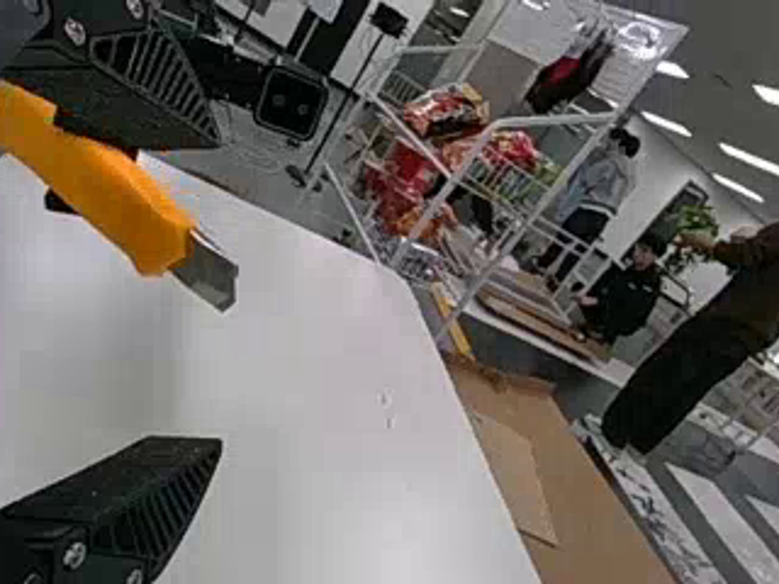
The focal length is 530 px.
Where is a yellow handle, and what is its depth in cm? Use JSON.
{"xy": [98, 178], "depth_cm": 19.7}
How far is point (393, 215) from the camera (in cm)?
160.2
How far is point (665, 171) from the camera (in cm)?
726.3
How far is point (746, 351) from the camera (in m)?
2.549
